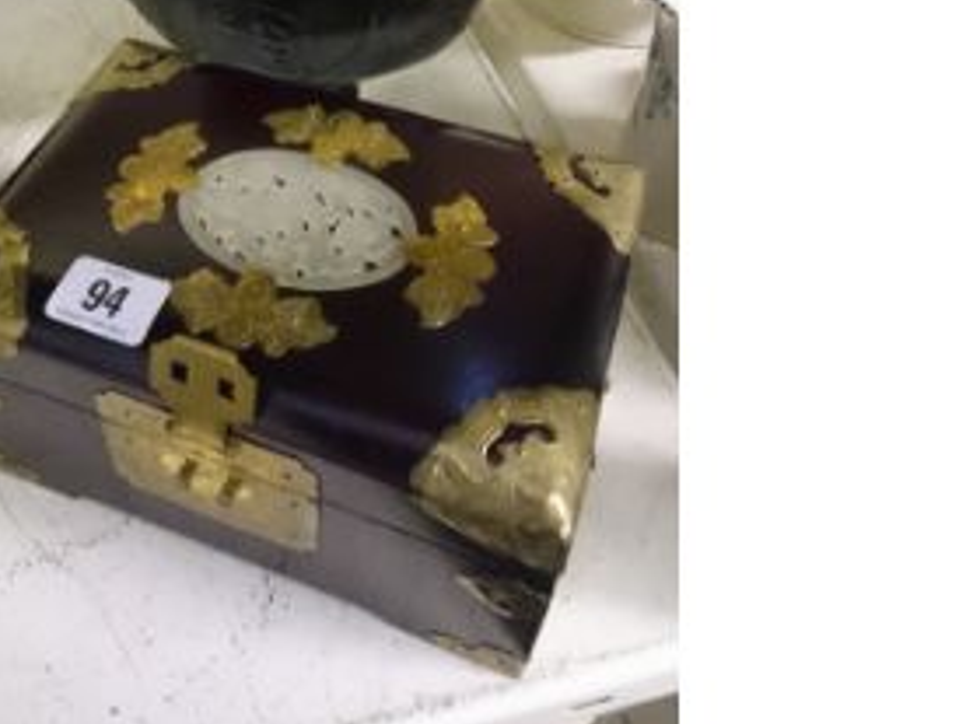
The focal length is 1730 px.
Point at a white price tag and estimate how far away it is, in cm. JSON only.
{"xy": [106, 299], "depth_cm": 62.7}
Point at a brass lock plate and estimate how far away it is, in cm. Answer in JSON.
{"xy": [208, 445], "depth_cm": 61.7}
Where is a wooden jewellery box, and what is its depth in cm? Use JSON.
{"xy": [302, 337], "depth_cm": 61.0}
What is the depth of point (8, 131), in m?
0.828
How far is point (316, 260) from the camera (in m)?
0.638
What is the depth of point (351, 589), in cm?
64.2
